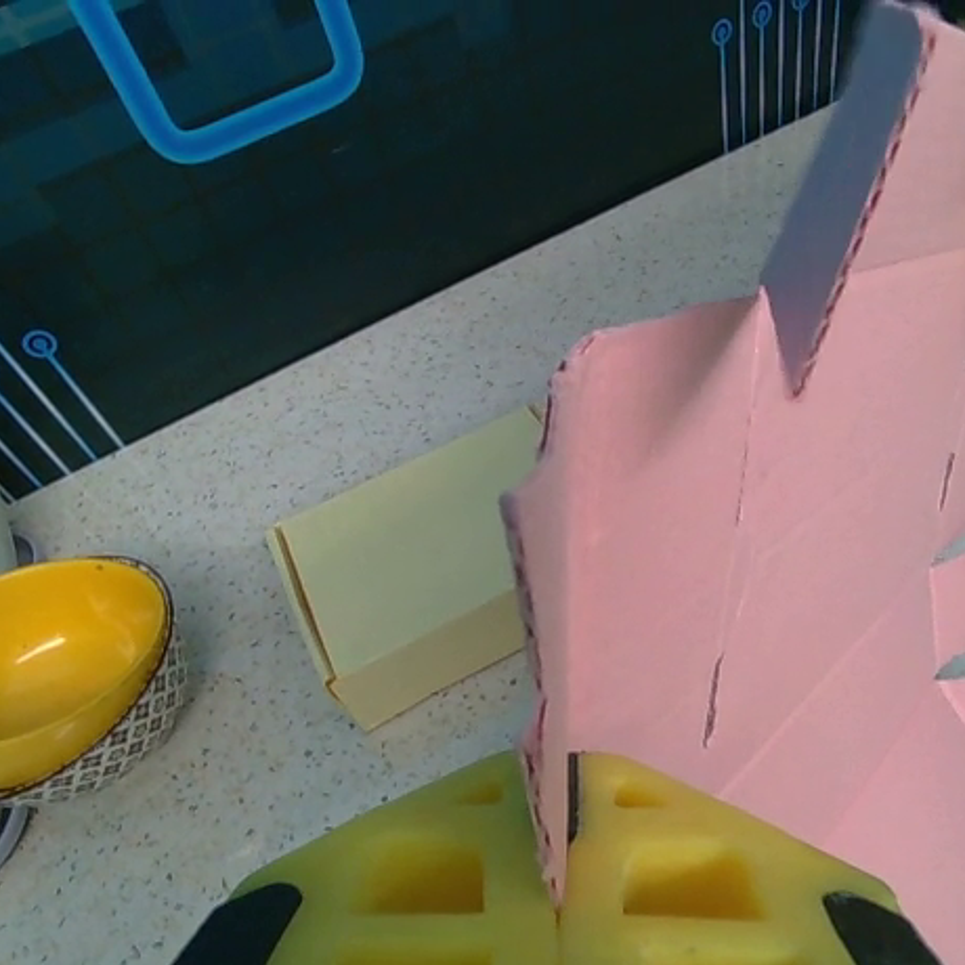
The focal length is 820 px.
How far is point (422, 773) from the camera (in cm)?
35.2
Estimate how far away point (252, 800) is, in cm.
35.7
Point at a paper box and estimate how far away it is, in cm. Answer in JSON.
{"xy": [397, 575], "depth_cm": 36.9}
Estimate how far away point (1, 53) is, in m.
0.389
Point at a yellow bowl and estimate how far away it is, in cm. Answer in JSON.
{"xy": [11, 676], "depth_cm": 35.9}
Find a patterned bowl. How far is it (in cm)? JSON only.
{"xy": [145, 724], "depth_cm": 33.7}
